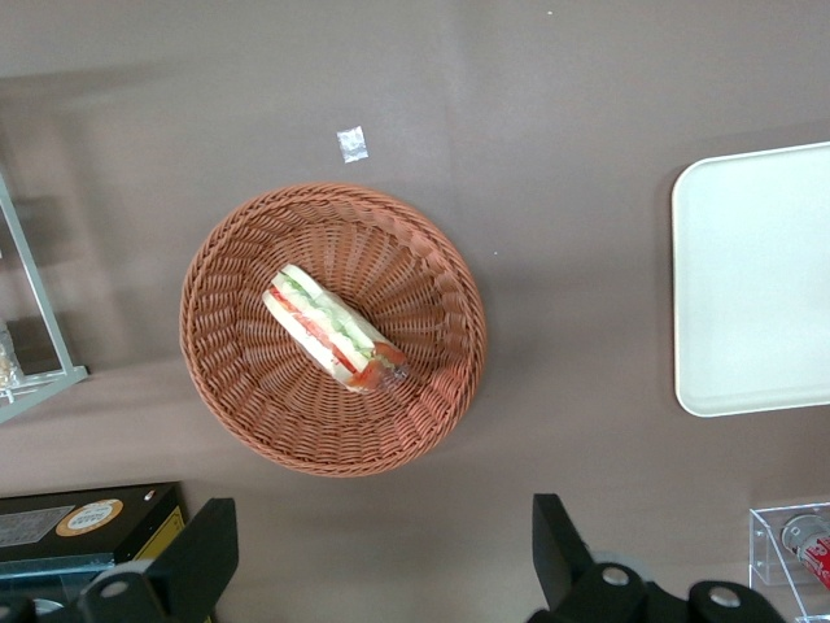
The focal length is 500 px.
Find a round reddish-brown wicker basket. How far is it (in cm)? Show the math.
Pixel: (358, 240)
Edges: (180, 330), (485, 330)
Size in pixels = 485 - 180 = 305 px
Actual size ≈ 29.5 cm
Distance = focal length · actual size / size in pixels = 500 · 29.5 / 305 = 48.4 cm
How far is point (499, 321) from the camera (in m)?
0.526
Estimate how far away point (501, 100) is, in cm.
47.5
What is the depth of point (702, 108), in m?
0.467
